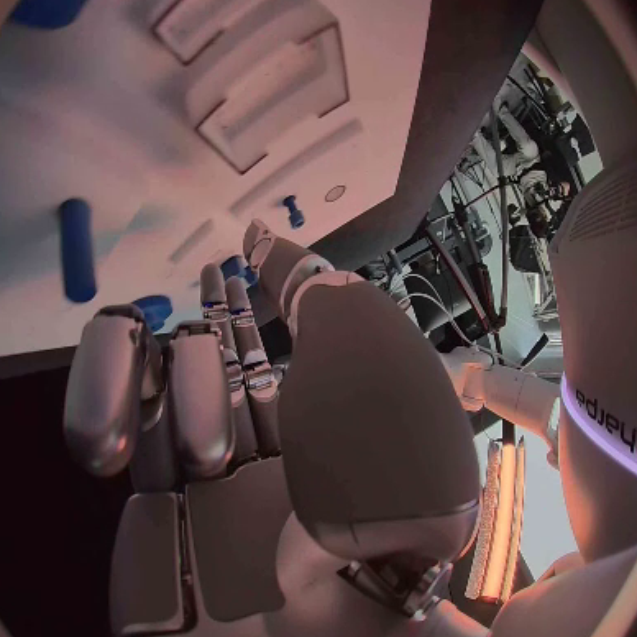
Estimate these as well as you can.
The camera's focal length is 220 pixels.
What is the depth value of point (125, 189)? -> From the viewpoint of this photo, point (125, 189) is 8.3 centimetres away.
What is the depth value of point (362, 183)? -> From the viewpoint of this photo, point (362, 183) is 21.2 centimetres away.
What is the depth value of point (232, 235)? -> From the viewpoint of this photo, point (232, 235) is 18.0 centimetres away.
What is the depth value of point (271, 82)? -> From the viewpoint of this photo, point (271, 82) is 7.1 centimetres away.
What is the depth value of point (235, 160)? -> From the viewpoint of this photo, point (235, 160) is 9.5 centimetres away.
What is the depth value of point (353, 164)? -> From the viewpoint of this photo, point (353, 164) is 17.6 centimetres away.
